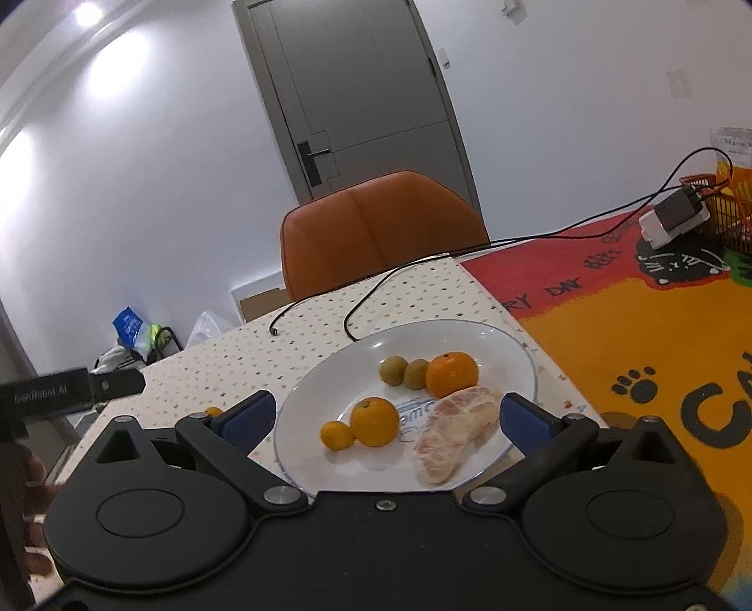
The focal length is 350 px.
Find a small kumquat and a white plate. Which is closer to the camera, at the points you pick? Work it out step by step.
Small kumquat: at (336, 435), depth ≈ 26.1 cm
White plate: at (328, 376), depth ≈ 32.8 cm
Compare the depths: 26.1 < 32.8
Closer to the camera: small kumquat
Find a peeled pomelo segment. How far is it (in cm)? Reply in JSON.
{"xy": [453, 434], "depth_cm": 23.0}
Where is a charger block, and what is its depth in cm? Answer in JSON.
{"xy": [675, 216], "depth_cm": 35.0}
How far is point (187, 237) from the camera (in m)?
1.643
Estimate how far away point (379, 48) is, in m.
1.407
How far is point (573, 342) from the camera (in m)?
0.305
